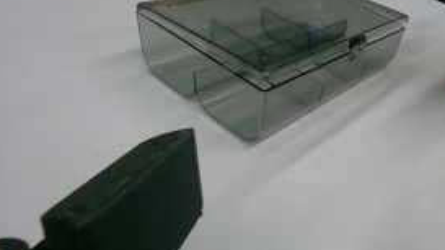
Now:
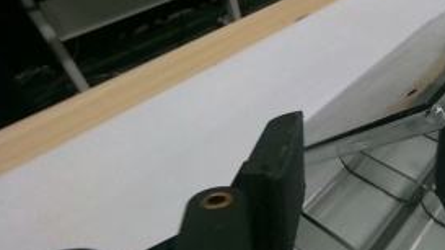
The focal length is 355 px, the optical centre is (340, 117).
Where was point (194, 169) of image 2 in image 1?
[85, 28]
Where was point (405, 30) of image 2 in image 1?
out of view
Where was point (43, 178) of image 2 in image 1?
out of view
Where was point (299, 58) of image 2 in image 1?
out of view
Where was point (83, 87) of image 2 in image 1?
out of view
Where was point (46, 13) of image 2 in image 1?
out of view
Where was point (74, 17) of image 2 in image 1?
out of view
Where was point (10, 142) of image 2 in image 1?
out of view
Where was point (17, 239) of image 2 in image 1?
out of view
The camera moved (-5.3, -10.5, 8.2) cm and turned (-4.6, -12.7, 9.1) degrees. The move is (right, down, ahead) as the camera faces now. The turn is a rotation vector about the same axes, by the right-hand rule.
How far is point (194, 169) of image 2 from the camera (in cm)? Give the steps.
Match in image 1: (85, 28)
Lens distortion: small
With the camera's turn undone = (85, 28) rotated by (4.6, 12.7, -9.1) degrees = (175, 42)
Parallax in y = 42 - 169 = -127 px
Pixels from centre = 42 - 117 = -75 px
Depth = (focal length · move down - pixels from centre · move ahead) / parallax = (355 · (-10.5) - (-75) · 8.2) / (-127) = (-3727.5 - (-615)) / (-127) = -3112.5 / (-127) = 24.5 cm
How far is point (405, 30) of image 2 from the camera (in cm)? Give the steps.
Match in image 1: out of view, so can't triangulate
Depth ≈ 37.6 cm
